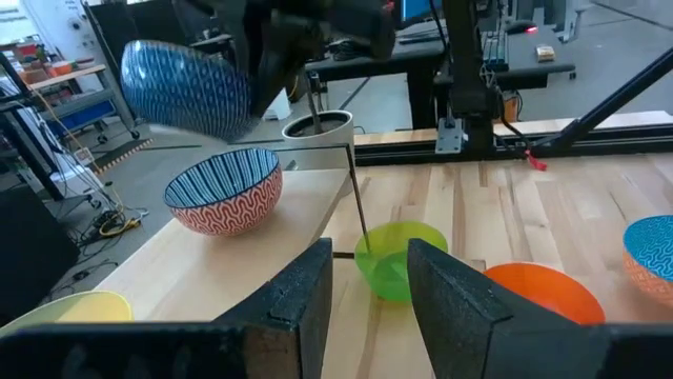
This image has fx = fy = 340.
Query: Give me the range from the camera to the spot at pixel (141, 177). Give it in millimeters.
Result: Its depth is about 3386 mm.
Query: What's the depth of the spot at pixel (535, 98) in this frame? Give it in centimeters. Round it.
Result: 288 cm or so.
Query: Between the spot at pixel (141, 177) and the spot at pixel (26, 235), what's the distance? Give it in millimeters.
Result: It's about 1479 mm.
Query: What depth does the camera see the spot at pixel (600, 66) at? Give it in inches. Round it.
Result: Its depth is about 127 in.
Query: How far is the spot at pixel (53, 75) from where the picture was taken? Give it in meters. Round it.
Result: Maybe 3.64 m.
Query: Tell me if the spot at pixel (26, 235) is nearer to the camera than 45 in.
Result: No.
